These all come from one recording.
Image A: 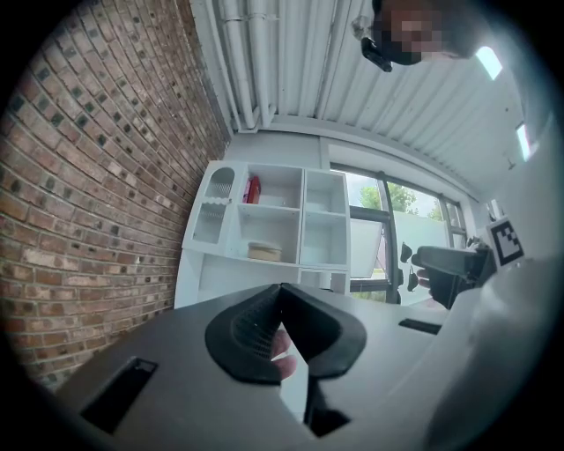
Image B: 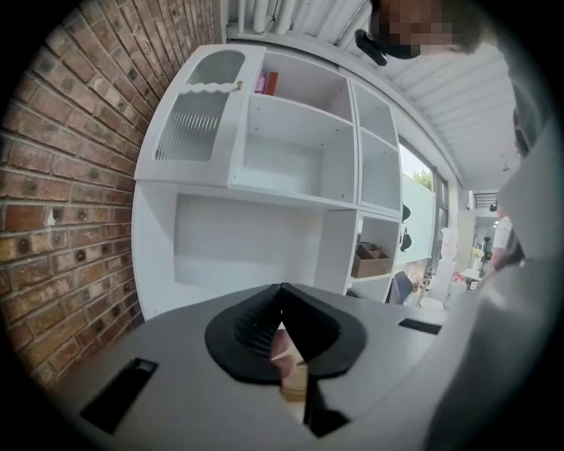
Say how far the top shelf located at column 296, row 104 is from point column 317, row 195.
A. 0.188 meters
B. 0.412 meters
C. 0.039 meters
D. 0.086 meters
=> B
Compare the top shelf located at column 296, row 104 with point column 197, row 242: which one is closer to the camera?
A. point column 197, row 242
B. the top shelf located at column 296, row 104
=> B
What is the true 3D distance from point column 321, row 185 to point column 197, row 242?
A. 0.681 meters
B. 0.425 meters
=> A
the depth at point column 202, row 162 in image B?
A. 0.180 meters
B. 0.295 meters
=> B
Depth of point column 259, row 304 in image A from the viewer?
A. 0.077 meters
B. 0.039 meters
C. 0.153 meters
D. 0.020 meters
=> A
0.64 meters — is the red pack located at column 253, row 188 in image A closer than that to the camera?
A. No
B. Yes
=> A
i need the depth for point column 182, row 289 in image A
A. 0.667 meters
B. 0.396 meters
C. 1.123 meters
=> A
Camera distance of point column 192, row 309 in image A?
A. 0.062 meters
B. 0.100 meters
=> A
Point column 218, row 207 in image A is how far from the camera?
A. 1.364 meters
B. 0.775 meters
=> B
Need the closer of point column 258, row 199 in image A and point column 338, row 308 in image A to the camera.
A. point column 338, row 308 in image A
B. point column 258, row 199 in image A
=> A
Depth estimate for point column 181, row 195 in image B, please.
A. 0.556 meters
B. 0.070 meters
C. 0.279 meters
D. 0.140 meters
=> A
